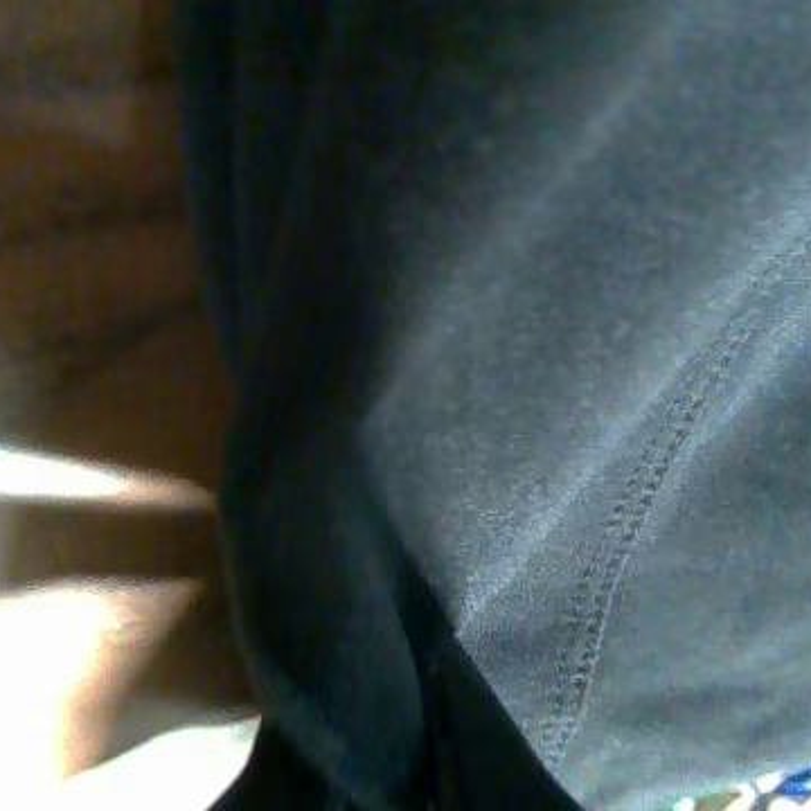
Please report the left/right offset of the black fabric at (609, 375) from the gripper. (Unit: centimeters) -> Right 2.9 cm.
Which way, up or down in its own camera frame, should the end effector shift to point directly at the black fabric at (609, 375)? -> Up.
Would the hand remain short of the black fabric at (609, 375) following a 3 cm forward move along its axis? Return a boolean. -> False
